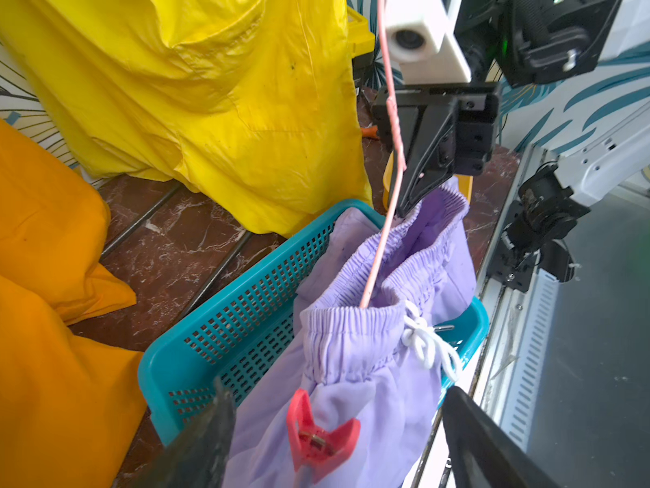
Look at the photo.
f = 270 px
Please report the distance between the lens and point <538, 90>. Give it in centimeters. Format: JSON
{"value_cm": 58.9}
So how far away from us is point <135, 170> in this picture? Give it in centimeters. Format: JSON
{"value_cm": 55.2}
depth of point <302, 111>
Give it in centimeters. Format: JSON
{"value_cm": 33.6}
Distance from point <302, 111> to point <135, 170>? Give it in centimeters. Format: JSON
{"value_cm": 40.4}
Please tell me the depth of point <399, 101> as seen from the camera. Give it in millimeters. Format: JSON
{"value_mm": 224}
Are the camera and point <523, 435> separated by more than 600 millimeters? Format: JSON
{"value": false}
